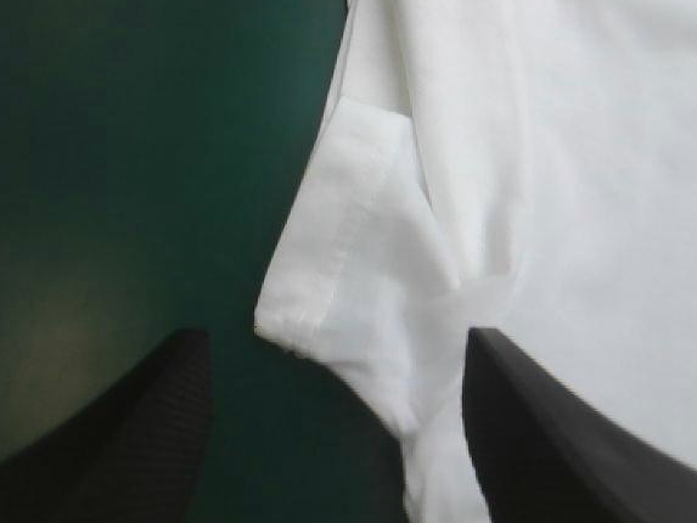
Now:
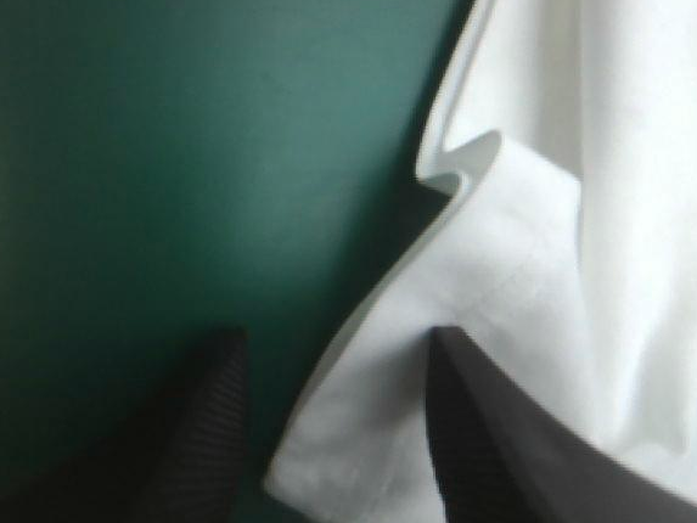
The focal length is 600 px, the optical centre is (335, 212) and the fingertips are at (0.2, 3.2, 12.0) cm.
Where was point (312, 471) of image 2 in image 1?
[277, 315]
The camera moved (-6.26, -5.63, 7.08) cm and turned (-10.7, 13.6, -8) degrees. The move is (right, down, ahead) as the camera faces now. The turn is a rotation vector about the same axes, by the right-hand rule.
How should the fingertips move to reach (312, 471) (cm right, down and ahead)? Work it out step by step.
Match in image 1: (277, 315)
Lens distortion: small
Without the rotation = (277, 315) rotated by (10.7, -13.6, 8) degrees = (122, 185)
Parallax in y = 185 - 471 = -286 px
Pixels from centre = 185 - 212 = -27 px
Depth = (focal length × move down - pixels from centre × move ahead) / parallax = (600 × (-5.63) - (-27) × 7.08) / (-286) = (-3378 - (-191.16)) / (-286) = -3186.84 / (-286) = 11.1 cm
Right of the camera = (x - centre x) × depth / focal length = (312 - 335) × 11.1 / 600 = -0.4 cm
Down from the camera = (y - centre y) × depth / focal length = (471 - 212) × 11.1 / 600 = 4.8 cm
From the fingertips = (right, down, depth) - fingertips = (-0.4, 4.8, 11.1) - (0.2, 3.2, 12.0) = (-0.6, 1.6, -0.9) cm
If I closed now, would that point be between the fingertips? maybe
